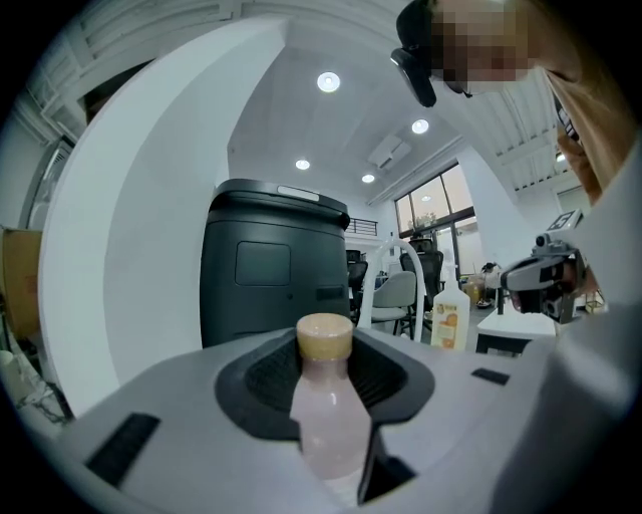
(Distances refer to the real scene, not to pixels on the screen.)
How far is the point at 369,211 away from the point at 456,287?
6.73m

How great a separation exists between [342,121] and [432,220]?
4.35 metres

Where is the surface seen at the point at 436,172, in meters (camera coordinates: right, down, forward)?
(3.944, -2.910, 4.089)

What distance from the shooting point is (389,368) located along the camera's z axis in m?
0.07

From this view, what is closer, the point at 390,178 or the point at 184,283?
the point at 184,283

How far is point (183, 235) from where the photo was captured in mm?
190

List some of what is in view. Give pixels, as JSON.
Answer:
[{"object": "bottle", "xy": [328, 407]}]

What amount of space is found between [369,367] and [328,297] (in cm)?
41.9

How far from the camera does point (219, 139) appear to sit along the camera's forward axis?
246 mm

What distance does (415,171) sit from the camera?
4311 mm

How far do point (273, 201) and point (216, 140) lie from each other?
0.23 metres

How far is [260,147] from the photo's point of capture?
3.84 m

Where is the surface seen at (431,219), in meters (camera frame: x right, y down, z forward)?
(3.941, -1.340, 4.688)

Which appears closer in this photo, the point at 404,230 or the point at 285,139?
the point at 285,139

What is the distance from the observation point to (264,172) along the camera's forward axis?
473.2cm

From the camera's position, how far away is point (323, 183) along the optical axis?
556.1 centimetres

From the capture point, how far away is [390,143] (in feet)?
12.40
